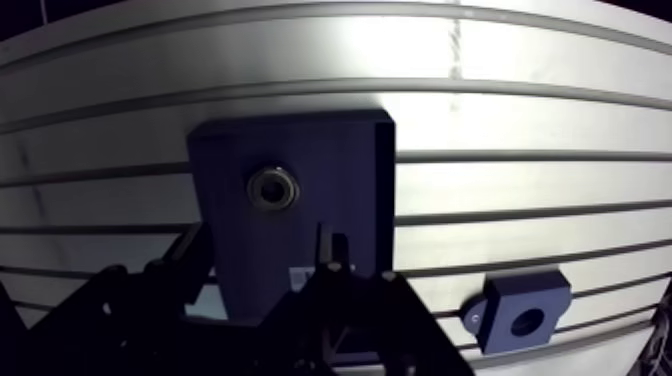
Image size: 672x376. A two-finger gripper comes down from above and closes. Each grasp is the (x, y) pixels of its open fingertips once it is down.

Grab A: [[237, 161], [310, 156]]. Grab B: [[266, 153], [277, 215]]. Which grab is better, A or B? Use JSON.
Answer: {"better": "B", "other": "slips"}

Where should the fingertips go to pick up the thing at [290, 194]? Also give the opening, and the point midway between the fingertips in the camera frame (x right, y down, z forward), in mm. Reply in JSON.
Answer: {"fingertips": [[236, 172], [314, 197]], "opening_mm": 55, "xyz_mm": [-38, -9, 256]}

